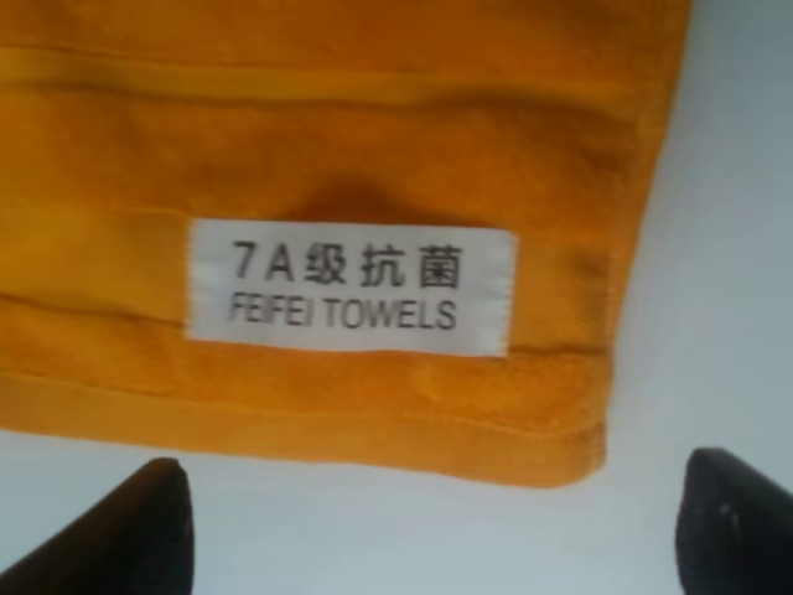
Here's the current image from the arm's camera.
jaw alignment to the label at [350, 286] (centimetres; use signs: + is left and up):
(+1.6, +1.1)
